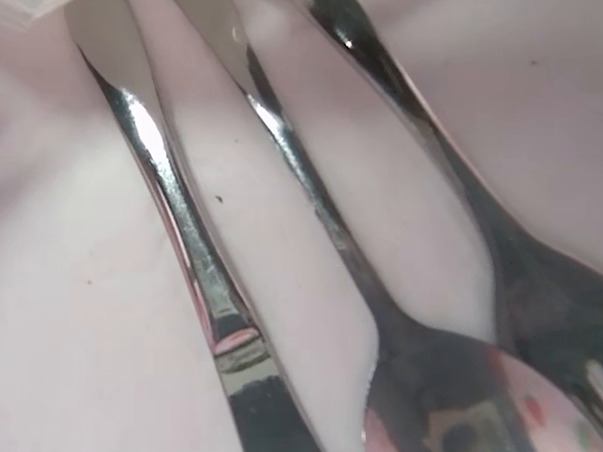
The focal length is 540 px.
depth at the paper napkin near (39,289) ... 0.122m
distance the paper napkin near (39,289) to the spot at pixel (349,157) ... 0.078m
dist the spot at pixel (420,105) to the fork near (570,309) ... 0.042m
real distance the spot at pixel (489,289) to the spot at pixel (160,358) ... 0.065m
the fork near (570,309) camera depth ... 0.105m
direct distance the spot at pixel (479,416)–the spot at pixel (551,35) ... 0.066m
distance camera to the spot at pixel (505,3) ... 0.116m
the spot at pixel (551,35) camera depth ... 0.114m
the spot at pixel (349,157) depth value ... 0.115m
